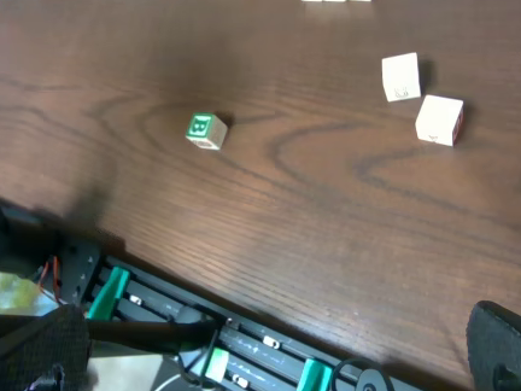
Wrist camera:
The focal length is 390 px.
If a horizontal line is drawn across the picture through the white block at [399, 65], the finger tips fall below it.
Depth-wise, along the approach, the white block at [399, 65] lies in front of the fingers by 29.3 centimeters.
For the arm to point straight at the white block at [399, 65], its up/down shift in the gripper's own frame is 2.8 centimeters up.
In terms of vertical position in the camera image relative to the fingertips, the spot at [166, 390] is further down.
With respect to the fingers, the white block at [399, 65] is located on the right.
